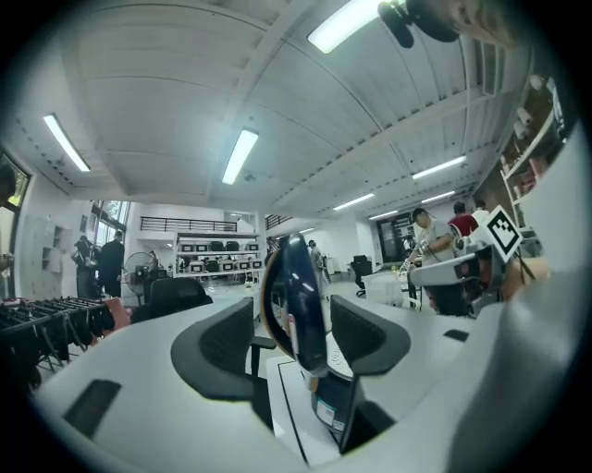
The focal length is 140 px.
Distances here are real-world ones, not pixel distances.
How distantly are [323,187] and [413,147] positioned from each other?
7.027 feet

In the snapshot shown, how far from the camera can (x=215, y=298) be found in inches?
75.95

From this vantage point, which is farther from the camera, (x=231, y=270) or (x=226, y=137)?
(x=231, y=270)

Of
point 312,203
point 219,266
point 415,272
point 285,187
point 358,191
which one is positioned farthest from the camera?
point 312,203

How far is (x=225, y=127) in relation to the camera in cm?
127.1

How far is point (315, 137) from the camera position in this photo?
5.915 ft

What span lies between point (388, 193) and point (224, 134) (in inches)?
180.13

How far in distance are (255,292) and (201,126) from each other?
2.62 metres

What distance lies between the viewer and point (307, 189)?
10.271ft

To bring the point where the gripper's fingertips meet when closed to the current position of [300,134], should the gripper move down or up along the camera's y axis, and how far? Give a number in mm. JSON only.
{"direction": "up", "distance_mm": 1432}

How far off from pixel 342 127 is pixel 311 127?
1.484ft

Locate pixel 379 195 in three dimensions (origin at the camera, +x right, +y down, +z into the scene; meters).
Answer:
(2.705, -1.168, 3.966)

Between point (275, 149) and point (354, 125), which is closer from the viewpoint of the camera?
point (354, 125)

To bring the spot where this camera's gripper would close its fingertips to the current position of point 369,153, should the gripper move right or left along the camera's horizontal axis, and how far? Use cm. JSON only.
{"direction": "right", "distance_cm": 125.1}

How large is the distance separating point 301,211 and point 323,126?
10.559 feet

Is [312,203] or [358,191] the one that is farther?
[312,203]

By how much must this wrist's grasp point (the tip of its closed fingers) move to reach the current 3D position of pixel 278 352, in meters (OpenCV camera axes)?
(-0.212, 1.516, 1.362)

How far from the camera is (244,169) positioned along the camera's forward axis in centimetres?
237.0

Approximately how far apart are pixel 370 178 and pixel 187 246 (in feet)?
14.23

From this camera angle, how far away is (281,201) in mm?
3784

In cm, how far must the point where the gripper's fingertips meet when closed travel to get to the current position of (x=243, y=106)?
192.1

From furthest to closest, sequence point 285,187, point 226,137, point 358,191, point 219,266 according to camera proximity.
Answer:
point 358,191, point 285,187, point 219,266, point 226,137

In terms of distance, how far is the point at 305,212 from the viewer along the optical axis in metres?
4.84

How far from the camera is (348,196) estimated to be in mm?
4005

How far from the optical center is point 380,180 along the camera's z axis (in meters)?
3.13

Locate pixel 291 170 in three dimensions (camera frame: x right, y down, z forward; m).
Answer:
(-0.055, -1.203, 2.587)

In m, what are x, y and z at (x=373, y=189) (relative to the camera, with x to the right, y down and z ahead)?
(2.275, -1.224, 3.642)
